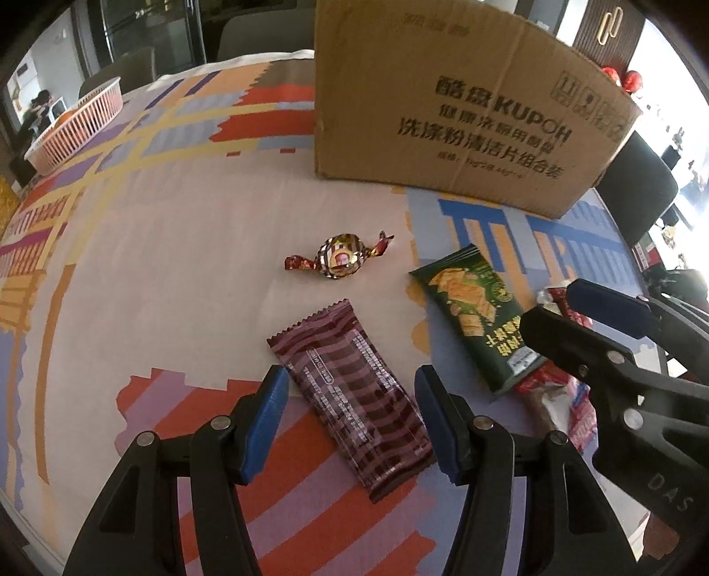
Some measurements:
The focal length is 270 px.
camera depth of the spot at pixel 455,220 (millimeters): 181
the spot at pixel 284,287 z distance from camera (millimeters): 148
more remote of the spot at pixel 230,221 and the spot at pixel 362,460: spot at pixel 230,221
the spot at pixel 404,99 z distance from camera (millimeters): 121
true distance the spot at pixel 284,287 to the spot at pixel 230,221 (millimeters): 67
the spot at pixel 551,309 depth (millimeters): 145
